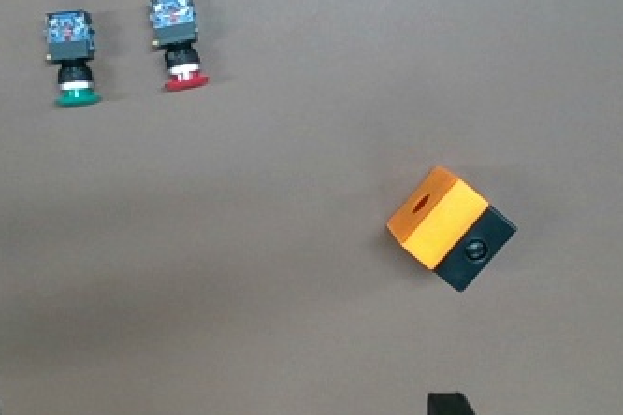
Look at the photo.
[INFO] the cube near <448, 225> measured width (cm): 9
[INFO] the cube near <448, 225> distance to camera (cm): 58
